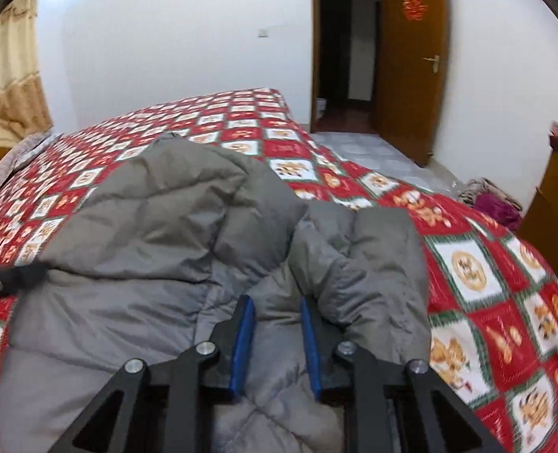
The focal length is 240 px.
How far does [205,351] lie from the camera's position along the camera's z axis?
0.070 metres

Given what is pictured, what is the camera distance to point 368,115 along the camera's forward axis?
2.520m

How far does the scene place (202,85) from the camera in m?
1.955

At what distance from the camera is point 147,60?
1.641m

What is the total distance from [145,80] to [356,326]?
2.618m

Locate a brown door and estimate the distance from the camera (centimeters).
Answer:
[413, 66], 147.3 centimeters

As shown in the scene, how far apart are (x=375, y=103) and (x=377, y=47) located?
0.660m

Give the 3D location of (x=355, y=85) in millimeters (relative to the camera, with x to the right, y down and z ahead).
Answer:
(1263, -2360, 3344)

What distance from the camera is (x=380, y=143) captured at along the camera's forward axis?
7.977ft

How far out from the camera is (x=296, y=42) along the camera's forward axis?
71.35 inches

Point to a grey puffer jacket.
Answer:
(158, 227)

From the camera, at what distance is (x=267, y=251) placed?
120 mm

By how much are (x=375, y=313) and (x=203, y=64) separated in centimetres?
246.5

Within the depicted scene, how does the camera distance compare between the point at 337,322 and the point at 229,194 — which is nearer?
the point at 337,322

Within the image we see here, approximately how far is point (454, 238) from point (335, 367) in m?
0.275

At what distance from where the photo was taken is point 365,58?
2157 millimetres

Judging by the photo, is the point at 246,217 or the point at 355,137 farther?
the point at 355,137

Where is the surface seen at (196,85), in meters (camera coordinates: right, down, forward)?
(-0.794, -1.382, 1.939)

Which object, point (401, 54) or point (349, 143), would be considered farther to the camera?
point (349, 143)
